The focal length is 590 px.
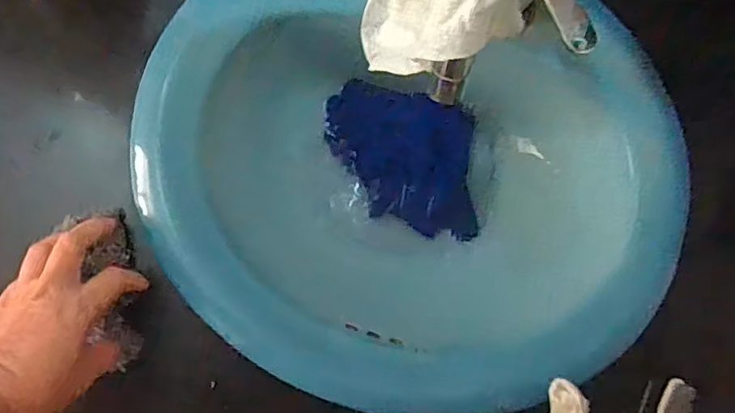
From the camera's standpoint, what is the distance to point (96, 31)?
523 mm

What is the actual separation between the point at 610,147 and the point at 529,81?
0.109 meters

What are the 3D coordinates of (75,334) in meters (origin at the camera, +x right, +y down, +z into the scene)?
(-0.202, 0.089, 0.405)

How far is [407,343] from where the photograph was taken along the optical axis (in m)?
0.510

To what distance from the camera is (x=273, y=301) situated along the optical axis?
52.9 cm

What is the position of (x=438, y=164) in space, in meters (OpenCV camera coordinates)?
(0.075, -0.044, 0.621)

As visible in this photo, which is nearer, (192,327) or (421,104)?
(192,327)

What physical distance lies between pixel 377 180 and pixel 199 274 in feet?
0.688

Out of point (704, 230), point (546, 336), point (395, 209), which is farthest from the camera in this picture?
point (704, 230)

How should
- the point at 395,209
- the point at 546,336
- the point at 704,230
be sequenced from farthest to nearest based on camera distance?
1. the point at 704,230
2. the point at 395,209
3. the point at 546,336

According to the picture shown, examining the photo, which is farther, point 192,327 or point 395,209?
point 395,209

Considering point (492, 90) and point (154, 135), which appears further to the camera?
point (492, 90)

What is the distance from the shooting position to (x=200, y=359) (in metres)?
0.501

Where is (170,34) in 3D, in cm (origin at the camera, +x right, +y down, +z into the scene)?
(-17.1, -14.9, 50.8)

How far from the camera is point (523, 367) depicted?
0.482 metres

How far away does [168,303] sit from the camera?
1.648 feet

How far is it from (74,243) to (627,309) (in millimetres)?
456

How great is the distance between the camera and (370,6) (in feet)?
1.271

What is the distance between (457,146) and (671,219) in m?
0.216

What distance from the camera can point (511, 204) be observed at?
2.059 feet

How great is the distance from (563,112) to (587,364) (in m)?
0.245

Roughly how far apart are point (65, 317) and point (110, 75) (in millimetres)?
235

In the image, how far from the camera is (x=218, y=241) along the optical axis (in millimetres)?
525
